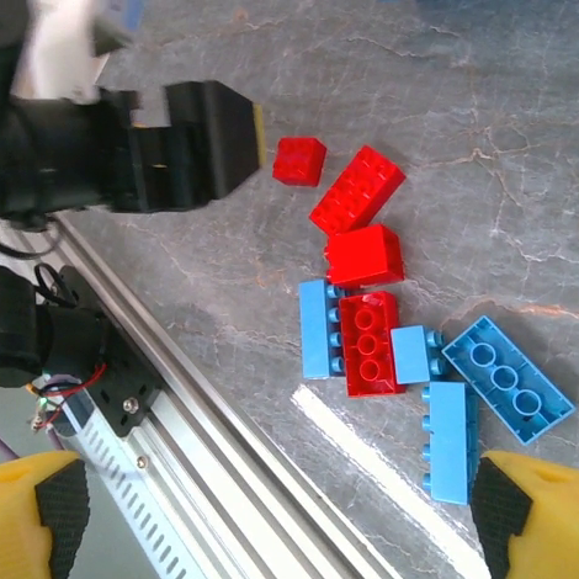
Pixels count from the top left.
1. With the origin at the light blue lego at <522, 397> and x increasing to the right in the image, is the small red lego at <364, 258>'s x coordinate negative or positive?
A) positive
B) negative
B)
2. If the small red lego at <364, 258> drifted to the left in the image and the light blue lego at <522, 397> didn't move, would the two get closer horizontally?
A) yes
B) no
B)
